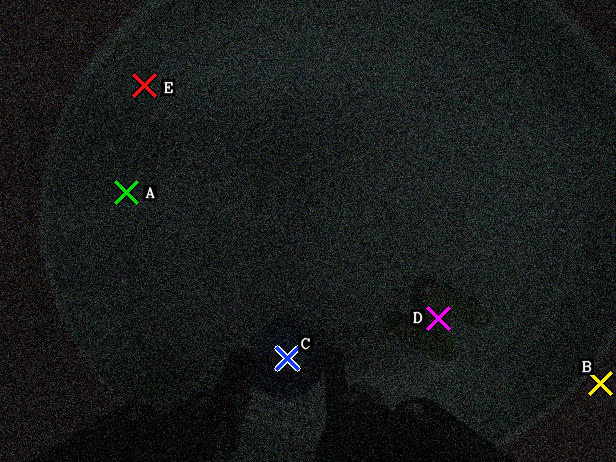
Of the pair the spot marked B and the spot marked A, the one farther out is the spot marked B.
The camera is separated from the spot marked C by 148 mm.
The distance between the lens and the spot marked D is 147 mm.
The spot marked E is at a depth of 115 mm.
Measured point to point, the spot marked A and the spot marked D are 127 mm apart.
